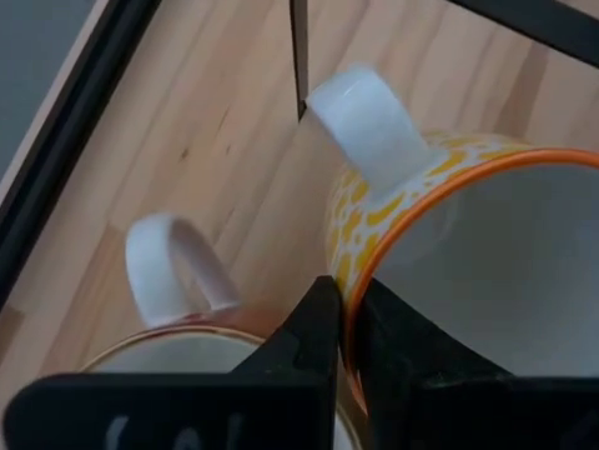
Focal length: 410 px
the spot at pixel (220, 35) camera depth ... 10.4 inches
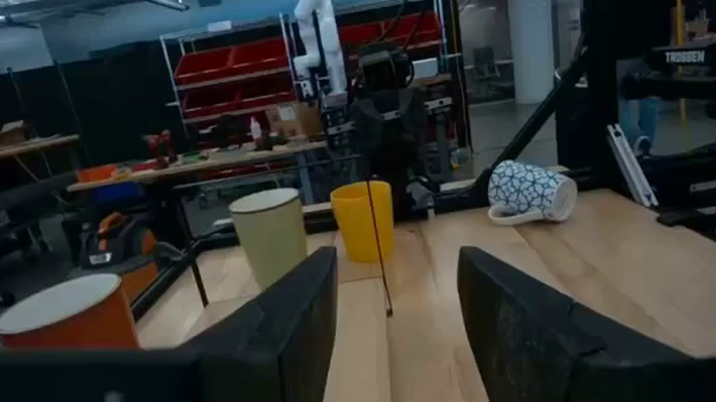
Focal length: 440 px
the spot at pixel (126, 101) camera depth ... 165.9 inches
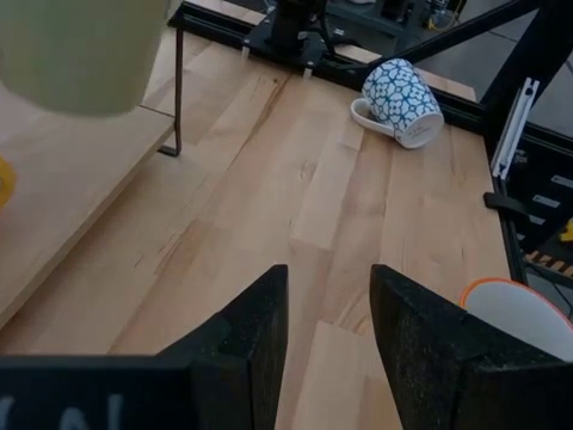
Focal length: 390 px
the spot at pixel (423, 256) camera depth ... 16.1 inches
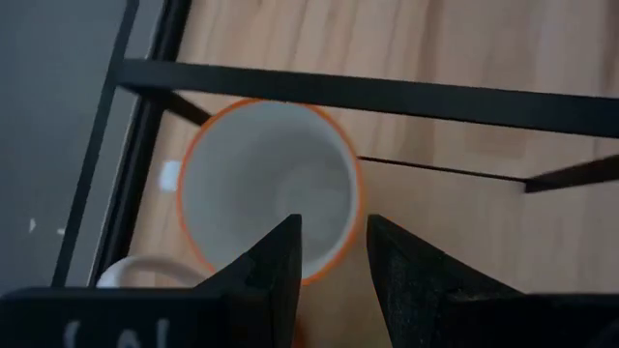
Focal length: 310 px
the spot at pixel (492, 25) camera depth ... 10.0 inches
